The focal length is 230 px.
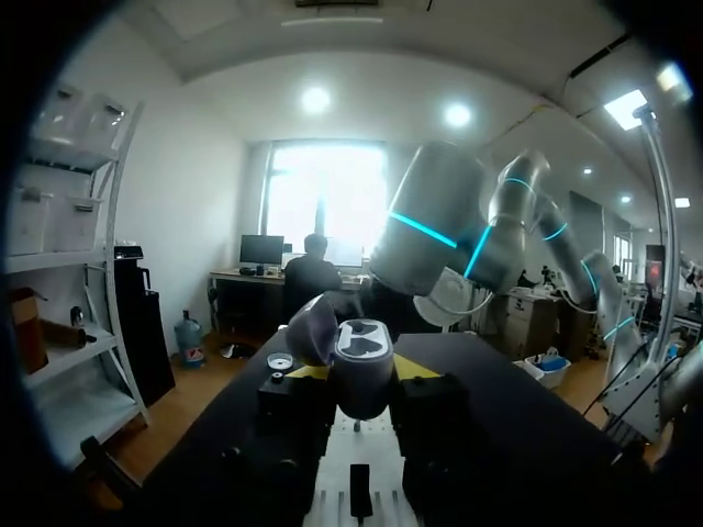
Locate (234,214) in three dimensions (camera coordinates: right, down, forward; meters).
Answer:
(-1.645, -0.698, 2.604)

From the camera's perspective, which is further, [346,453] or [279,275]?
[279,275]

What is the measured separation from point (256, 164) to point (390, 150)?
184.8 centimetres

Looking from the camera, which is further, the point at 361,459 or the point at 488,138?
the point at 488,138

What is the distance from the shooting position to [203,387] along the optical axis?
4.068 ft

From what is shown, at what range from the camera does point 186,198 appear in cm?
165.3

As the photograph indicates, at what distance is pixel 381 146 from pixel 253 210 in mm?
1912

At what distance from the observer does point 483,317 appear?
7.234 ft

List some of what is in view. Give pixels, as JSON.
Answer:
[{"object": "case", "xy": [363, 342]}]

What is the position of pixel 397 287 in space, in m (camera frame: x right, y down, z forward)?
(0.042, 0.022, 0.273)

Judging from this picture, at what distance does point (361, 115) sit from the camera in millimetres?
2147

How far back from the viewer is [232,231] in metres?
2.60

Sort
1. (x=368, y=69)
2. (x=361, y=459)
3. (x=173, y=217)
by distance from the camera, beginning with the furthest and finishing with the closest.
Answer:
(x=173, y=217), (x=368, y=69), (x=361, y=459)

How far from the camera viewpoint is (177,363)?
4.647 feet

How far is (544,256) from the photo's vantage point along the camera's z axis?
7.317ft

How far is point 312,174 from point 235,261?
1536mm

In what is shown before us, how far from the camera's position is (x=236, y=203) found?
262.6 cm

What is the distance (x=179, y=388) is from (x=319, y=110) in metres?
2.88
